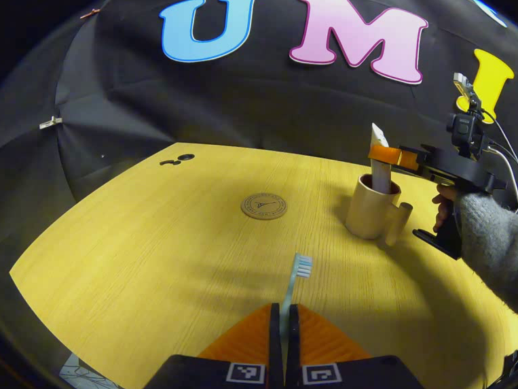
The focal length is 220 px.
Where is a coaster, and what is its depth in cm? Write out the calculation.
Location: (263, 206)
Endpoints: (240, 206), (286, 206)
Size in the image = 286 - 240 = 46 px
Physical size ≈ 9.4 cm
Depth = focal length × physical size / size in the image = 220 × 9.4 / 46 = 45.0 cm
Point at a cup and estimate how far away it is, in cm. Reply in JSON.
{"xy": [372, 207], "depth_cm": 34.3}
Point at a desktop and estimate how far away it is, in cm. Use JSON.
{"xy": [138, 261], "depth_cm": 27.5}
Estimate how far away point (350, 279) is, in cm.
30.4
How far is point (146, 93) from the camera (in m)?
0.50
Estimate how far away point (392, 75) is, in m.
0.42
